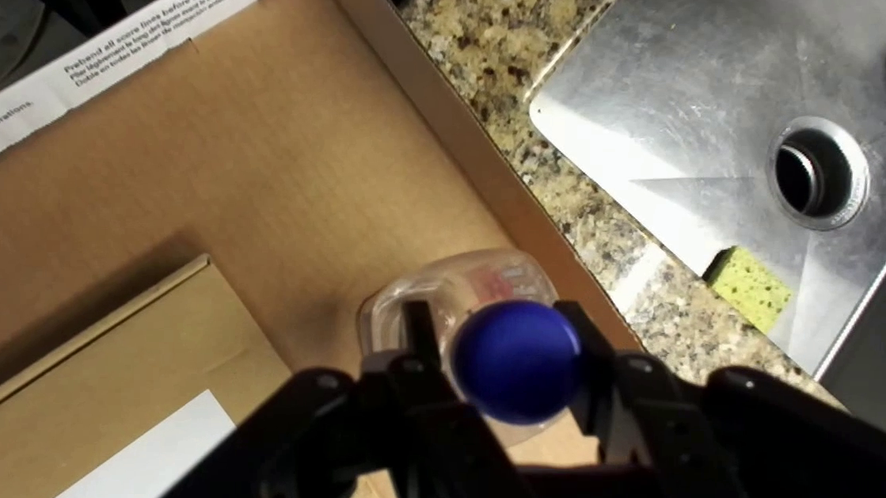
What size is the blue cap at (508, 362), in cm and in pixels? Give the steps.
Real span: about 3.2 cm
Edges: (452, 362), (580, 362)
Span in the image = 580 - 452 = 128 px
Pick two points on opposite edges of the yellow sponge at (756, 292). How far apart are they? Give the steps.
Real span: about 7.4 cm
Edges: (717, 258), (779, 313)
Span in the image = sqrt((779 - 717)^2 + (313 - 258)^2) = 83 px
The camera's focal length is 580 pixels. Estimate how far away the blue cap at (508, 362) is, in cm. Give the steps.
Distance from the camera = focal length * real span / span in the image = 580 * 3.2 / 128 = 14.5 cm
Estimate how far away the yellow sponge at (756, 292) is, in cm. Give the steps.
Distance from the camera = focal length * real span / span in the image = 580 * 7.4 / 83 = 51.7 cm
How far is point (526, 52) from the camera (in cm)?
34.6
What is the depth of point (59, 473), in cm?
25.5
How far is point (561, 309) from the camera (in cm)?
16.2
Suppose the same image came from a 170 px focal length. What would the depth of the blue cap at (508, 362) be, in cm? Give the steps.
Distance from the camera = focal length * real span / span in the image = 170 * 3.2 / 128 = 4.2 cm
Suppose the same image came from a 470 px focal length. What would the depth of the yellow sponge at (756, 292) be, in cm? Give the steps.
Distance from the camera = focal length * real span / span in the image = 470 * 7.4 / 83 = 41.9 cm
